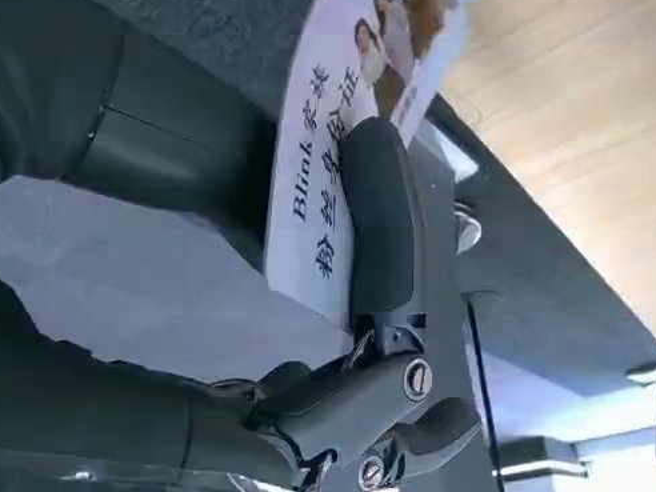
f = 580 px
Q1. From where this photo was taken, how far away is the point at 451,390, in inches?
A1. 44.2 in from the camera.

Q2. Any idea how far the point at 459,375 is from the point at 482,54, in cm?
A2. About 104.2 cm.

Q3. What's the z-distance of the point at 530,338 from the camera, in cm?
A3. Somewhere near 262.1 cm.

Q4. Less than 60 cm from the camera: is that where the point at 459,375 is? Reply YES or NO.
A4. NO

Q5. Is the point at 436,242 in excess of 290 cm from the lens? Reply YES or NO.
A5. NO

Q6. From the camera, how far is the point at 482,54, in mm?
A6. 196 mm, roughly.

